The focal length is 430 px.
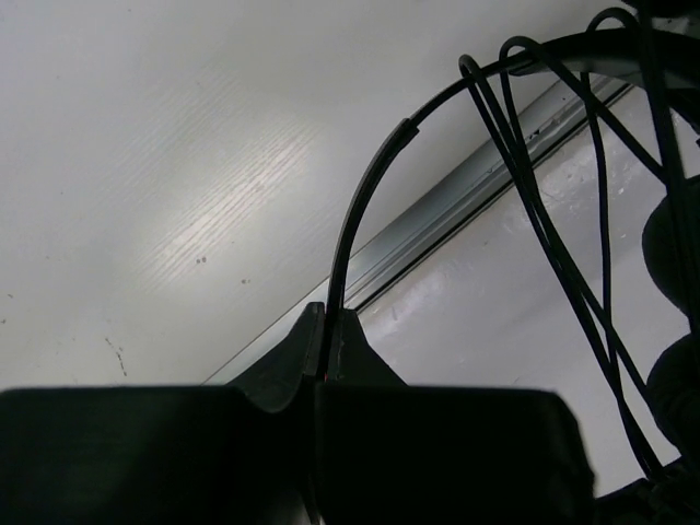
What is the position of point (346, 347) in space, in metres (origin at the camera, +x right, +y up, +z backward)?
(-0.001, -0.019, -0.102)

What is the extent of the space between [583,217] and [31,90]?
46.0 centimetres

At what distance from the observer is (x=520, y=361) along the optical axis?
39.1 centimetres

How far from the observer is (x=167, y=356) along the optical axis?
390 millimetres

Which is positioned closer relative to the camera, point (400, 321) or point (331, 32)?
point (331, 32)

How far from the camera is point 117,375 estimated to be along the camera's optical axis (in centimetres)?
39.3

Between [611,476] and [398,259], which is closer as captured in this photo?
[398,259]

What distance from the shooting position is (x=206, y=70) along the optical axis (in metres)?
0.33

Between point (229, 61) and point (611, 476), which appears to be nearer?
point (229, 61)

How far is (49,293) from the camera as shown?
373 mm

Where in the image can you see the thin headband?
[366,186]

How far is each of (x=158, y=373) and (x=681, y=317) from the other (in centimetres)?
48.0

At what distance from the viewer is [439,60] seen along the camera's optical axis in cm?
33.7

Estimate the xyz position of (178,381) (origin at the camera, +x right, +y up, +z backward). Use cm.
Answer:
(-15.9, -10.6, -39.6)

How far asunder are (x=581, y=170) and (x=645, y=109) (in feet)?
0.22

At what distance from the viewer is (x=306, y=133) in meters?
0.35

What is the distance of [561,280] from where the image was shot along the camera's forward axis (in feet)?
1.22

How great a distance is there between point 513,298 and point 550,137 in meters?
0.14
